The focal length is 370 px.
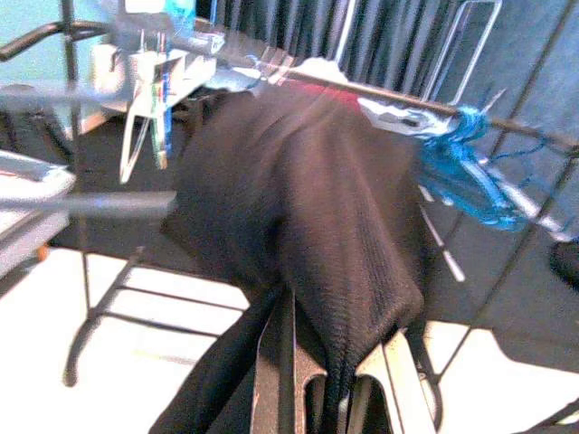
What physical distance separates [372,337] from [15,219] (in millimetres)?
1077

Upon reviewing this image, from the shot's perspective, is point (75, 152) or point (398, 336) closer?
point (398, 336)

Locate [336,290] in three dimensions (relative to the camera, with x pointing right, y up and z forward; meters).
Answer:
(0.010, -0.016, 0.074)

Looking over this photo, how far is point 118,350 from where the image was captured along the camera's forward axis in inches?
38.57

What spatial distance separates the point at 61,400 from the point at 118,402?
0.127 meters

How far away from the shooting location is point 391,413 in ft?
0.197

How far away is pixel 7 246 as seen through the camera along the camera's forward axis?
0.906 metres

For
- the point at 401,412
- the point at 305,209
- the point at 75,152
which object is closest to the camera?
the point at 401,412

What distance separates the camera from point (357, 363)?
6.5cm

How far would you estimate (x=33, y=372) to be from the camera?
2.894 ft

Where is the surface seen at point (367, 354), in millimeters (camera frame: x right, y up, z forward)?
(14, -26, 66)

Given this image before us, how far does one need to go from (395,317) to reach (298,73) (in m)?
0.663

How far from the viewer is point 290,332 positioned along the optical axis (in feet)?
0.237

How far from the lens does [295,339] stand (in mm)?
70

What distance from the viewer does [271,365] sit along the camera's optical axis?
6.7cm

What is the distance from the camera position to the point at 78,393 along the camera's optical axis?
2.861ft

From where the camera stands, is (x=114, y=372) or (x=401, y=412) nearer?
(x=401, y=412)

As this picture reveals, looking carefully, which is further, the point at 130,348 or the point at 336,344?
the point at 130,348

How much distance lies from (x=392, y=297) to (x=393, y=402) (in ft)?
0.061

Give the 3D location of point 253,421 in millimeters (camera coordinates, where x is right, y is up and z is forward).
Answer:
(-6, -35, 60)

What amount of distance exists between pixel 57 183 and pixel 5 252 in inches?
8.74

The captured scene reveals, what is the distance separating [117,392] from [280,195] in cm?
100.9

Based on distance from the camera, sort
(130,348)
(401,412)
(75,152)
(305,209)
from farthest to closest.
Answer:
(130,348) → (75,152) → (305,209) → (401,412)
